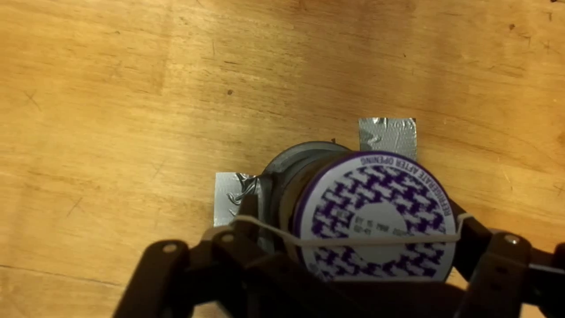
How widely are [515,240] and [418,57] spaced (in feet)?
0.67

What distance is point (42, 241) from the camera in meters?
0.25

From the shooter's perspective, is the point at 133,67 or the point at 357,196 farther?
the point at 133,67

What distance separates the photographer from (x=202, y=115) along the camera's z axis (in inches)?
10.24

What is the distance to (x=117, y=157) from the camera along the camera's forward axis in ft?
0.83

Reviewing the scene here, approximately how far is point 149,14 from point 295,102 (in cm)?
13.7

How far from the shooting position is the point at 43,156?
0.25 metres

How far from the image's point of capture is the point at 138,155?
0.26 meters

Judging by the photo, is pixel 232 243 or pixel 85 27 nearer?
pixel 232 243

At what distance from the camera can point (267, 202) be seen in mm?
255

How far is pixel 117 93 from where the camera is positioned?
25.6cm

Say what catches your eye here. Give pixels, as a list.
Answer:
- rubber band (379, 241)

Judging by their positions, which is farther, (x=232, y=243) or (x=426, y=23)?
(x=426, y=23)

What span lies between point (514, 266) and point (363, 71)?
8.19 inches

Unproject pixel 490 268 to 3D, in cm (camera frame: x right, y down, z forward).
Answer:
(5.8, 3.0, 9.1)

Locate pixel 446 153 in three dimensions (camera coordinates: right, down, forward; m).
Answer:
(0.137, -0.006, 0.274)

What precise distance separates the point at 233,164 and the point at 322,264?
15.1 cm

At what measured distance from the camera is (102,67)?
0.26 meters
